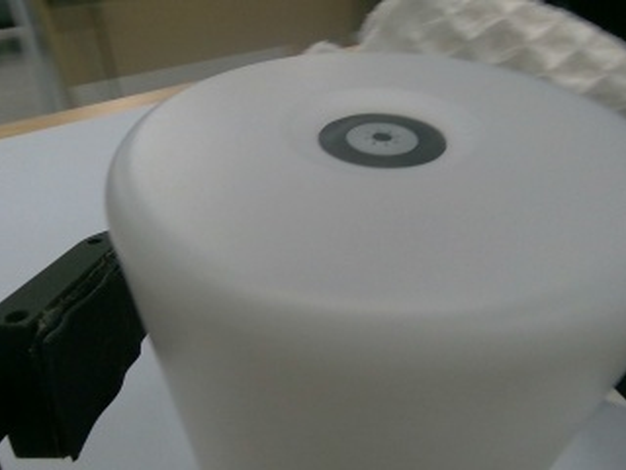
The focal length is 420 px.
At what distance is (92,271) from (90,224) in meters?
0.193

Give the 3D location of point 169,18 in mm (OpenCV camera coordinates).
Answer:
(-493, -741, 1430)

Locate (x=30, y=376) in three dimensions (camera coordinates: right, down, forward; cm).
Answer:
(-4.2, 2.1, 6.1)

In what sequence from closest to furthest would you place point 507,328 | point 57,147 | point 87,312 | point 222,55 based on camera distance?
1. point 507,328
2. point 87,312
3. point 57,147
4. point 222,55

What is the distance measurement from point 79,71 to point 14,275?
4.722 feet

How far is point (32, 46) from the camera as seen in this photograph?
1.392 meters

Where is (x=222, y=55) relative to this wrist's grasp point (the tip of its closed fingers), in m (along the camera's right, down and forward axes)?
(-0.354, -0.685, 1.480)

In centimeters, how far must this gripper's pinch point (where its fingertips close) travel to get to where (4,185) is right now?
27.2

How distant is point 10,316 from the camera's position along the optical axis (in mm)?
61

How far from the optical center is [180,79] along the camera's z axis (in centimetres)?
156.1

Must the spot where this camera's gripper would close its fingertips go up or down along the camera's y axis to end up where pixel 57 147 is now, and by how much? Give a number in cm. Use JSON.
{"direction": "up", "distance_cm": 7.3}

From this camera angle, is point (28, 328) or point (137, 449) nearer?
point (28, 328)

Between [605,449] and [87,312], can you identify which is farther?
[605,449]

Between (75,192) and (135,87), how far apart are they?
55.21 inches

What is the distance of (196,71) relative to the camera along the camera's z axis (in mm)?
1575

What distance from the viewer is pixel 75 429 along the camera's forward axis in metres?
0.070

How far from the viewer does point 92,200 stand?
262 millimetres

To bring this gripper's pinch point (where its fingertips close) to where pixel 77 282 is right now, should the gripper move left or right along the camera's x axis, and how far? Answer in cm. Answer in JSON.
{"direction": "left", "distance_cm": 4.7}

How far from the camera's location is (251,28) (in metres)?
1.598

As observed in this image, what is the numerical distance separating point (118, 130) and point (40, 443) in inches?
12.54

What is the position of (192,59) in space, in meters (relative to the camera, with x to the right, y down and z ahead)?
(-0.444, -0.645, 1.544)

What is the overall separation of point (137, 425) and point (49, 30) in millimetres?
1525

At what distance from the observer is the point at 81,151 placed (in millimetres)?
312

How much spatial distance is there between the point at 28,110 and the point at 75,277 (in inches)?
101.09

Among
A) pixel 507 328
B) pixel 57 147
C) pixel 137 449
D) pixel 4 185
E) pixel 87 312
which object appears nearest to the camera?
pixel 507 328

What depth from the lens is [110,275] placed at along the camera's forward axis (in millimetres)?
74

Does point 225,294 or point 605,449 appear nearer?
point 225,294
